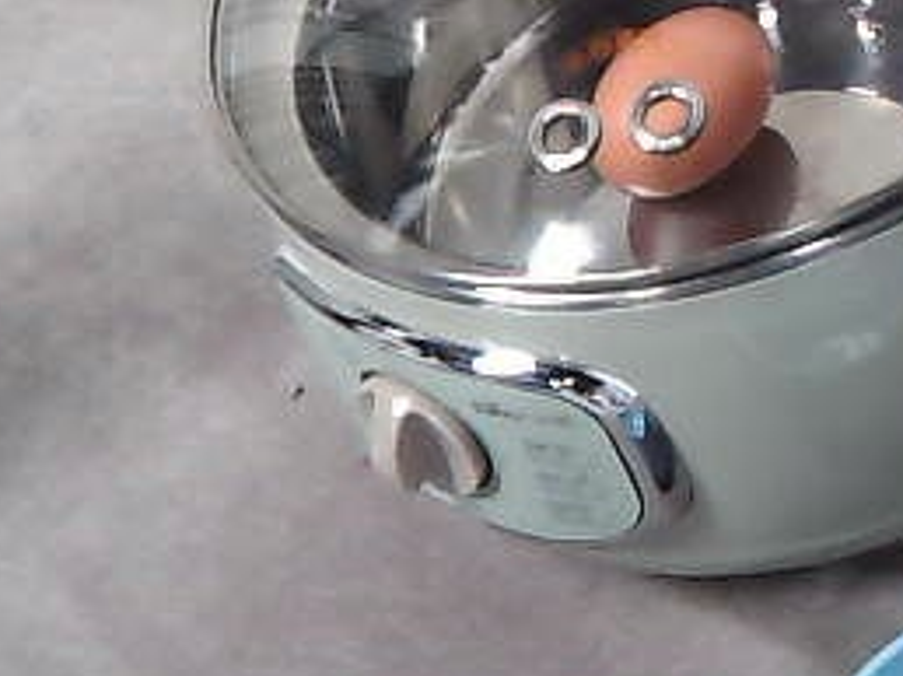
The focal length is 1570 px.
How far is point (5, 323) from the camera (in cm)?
59.2
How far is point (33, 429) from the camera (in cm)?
55.7
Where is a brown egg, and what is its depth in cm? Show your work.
Location: (684, 96)
Opposite edges: (686, 12), (686, 190)
Size in the image = 190 − 12 = 178 px
True size ≈ 4.7 cm
Depth = focal length × true size ÷ size in the image = 1570 × 4.7 ÷ 178 = 41.5 cm
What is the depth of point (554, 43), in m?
0.47
